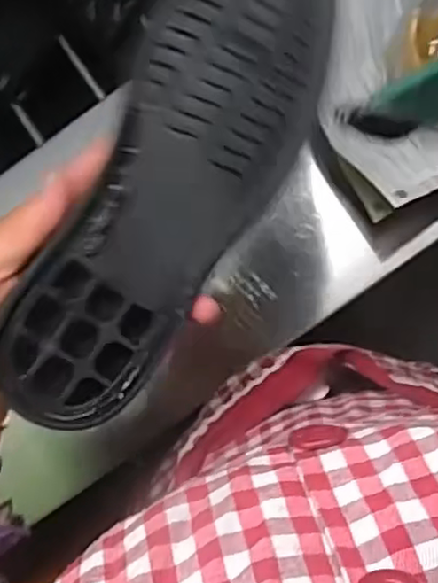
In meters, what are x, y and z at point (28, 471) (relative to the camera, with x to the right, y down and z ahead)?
(-0.265, 0.253, 0.938)

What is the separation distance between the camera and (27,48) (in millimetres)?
588

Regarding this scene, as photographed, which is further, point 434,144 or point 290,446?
point 434,144

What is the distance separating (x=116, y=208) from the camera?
300mm

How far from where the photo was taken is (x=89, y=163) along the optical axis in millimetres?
300

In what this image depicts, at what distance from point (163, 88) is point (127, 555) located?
0.666 feet

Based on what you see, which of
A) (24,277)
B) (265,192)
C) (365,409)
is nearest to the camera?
(24,277)

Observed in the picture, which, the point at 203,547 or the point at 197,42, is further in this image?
the point at 197,42

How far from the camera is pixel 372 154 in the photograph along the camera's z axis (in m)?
0.468

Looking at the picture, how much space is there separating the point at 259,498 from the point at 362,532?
3.6 centimetres

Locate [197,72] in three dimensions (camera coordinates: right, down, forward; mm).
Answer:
(-9, -99, 318)

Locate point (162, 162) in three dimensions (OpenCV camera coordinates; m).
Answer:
(-0.024, -0.056, 0.308)

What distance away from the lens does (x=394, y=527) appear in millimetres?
205

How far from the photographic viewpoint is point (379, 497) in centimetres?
21.6

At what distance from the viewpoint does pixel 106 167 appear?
0.299m

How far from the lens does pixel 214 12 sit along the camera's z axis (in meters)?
0.322

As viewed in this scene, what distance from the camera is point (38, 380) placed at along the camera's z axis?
0.296 metres

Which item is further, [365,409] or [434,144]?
[434,144]

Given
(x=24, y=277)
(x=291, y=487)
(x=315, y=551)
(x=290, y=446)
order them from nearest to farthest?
(x=315, y=551) < (x=291, y=487) < (x=290, y=446) < (x=24, y=277)

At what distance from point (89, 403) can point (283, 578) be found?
0.138 meters

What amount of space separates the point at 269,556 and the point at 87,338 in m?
0.139

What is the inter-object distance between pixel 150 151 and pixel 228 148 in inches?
1.46

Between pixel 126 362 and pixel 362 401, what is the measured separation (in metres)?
0.160
